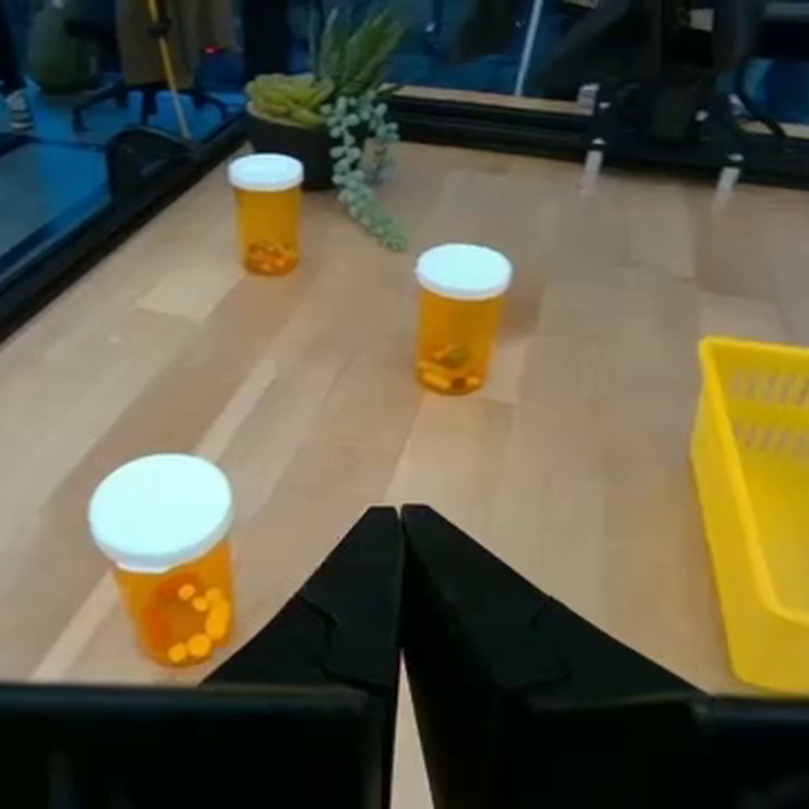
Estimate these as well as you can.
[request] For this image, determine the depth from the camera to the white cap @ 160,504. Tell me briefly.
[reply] 24.2 cm.
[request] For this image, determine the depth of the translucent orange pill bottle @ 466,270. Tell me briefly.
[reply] 35.9 cm.
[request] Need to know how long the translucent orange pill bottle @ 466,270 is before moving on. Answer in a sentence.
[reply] I'd guess 7.5 cm.
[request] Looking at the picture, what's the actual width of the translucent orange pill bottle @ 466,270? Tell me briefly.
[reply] roughly 3.9 cm
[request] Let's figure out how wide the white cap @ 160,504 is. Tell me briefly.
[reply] Just about 4.7 cm.
